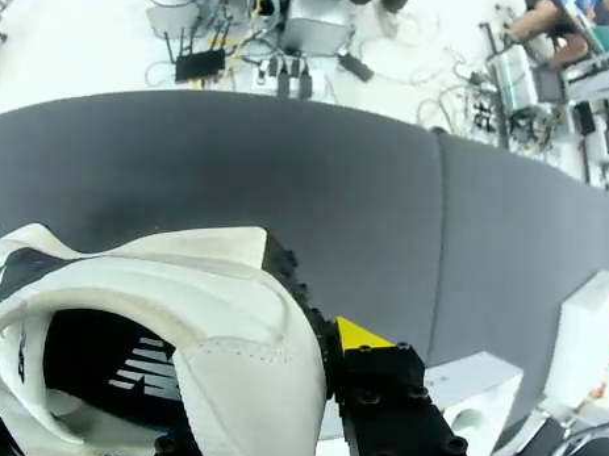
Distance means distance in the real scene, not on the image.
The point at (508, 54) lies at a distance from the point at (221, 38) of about 163.5cm.
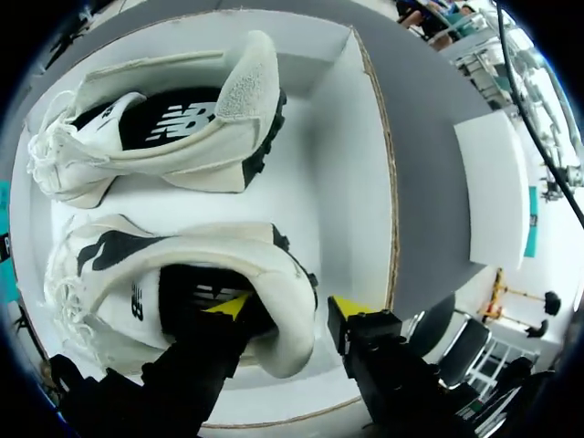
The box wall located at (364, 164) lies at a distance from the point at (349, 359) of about 10.9cm.
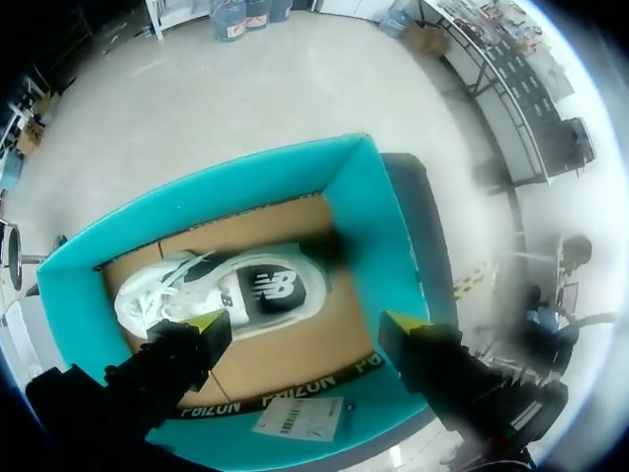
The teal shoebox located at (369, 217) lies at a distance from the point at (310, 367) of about 23.7cm.
